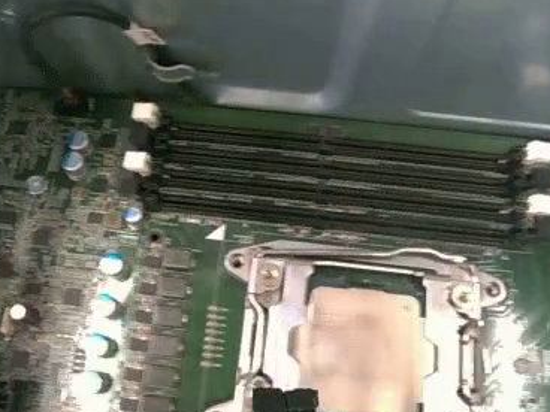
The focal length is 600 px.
Estimate the true distance between the cpu cover at column 275, row 330 and the spot at pixel column 65, row 273. Roughly is fine. Reply in plain English. It's about 81mm.
how far away is the spot at pixel column 189, row 52 from the spot at pixel column 465, row 396
Roughly is fine. Reply in plain English. roughly 154mm
Distance from camera: which is greater, the spot at pixel column 233, row 87 or the spot at pixel column 465, row 396? Reply in plain English. It would be the spot at pixel column 233, row 87.
